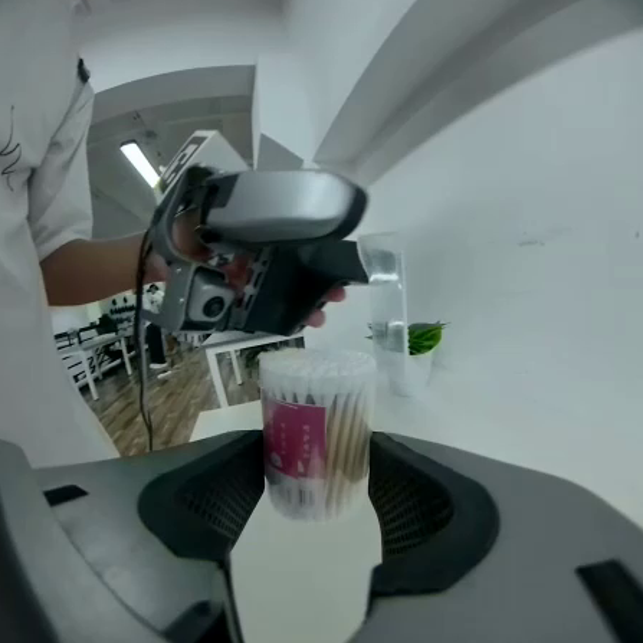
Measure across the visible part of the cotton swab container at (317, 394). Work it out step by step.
Real span ≈ 4.5 cm
Opposite edges: (263, 434), (370, 434)
Span in the image = 370 - 263 = 107 px
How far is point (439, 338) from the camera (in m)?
0.401
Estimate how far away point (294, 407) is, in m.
0.077
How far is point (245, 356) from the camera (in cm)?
379.9
